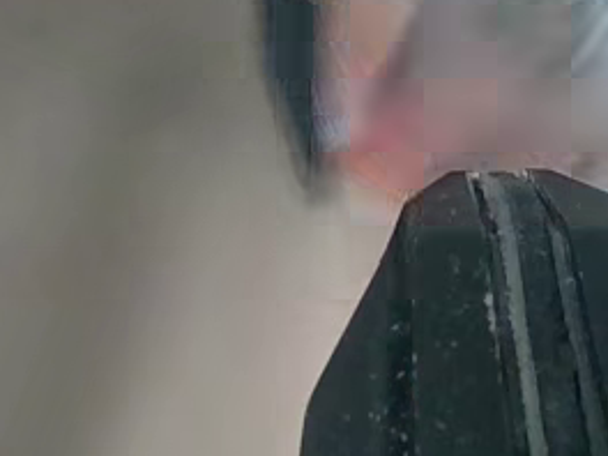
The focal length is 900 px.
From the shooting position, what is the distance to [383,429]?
63 millimetres

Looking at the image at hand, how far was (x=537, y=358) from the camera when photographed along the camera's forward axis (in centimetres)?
6.4

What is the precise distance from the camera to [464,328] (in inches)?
2.57

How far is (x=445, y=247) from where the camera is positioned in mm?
71

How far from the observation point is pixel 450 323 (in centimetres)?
6.6

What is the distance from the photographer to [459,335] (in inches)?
2.56
